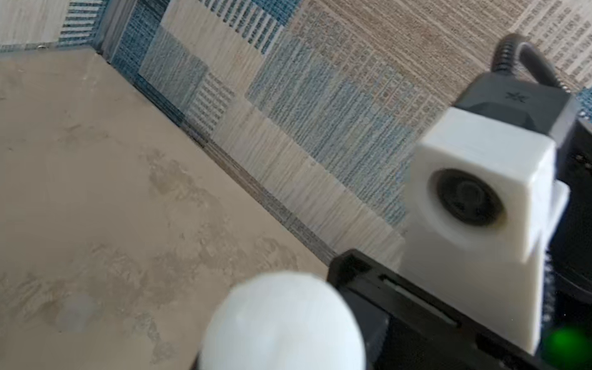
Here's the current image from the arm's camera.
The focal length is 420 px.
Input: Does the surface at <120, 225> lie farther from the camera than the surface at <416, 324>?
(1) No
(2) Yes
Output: 2
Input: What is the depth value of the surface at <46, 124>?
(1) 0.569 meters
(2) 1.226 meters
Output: 1
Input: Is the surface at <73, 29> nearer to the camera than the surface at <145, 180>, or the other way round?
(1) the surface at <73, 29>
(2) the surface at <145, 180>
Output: 2
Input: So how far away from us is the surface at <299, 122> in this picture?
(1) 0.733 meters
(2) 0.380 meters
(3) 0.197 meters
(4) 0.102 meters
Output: 1
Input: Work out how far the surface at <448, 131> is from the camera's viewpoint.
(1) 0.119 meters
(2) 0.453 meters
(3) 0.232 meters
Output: 1
